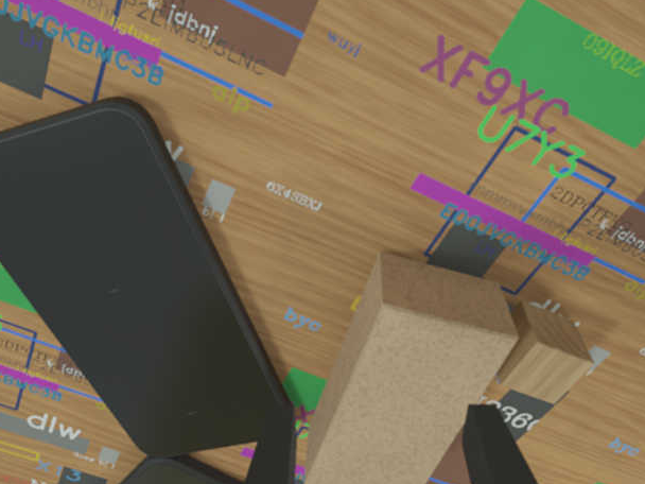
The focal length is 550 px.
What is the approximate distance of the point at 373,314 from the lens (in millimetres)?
172

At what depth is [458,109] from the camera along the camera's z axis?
161 mm

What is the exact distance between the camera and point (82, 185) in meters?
0.171

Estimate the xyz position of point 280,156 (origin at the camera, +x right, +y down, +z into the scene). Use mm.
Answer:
(-13, -27, 171)

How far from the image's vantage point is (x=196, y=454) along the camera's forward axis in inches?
10.01

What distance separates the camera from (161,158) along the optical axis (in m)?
0.166

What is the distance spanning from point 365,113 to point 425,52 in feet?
0.079

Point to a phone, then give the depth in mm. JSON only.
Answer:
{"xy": [120, 272], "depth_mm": 189}

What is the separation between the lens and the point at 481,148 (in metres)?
0.167

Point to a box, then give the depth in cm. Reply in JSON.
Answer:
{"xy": [405, 377], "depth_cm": 17.9}

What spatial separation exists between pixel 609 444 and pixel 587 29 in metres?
0.178

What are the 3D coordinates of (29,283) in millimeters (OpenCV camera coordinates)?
(-104, 15, 193)

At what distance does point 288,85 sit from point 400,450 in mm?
134

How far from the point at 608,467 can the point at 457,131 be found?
18.0 centimetres

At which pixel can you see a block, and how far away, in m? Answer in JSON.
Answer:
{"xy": [543, 355], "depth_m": 0.181}

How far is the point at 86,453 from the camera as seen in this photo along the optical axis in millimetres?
258

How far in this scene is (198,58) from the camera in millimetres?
156
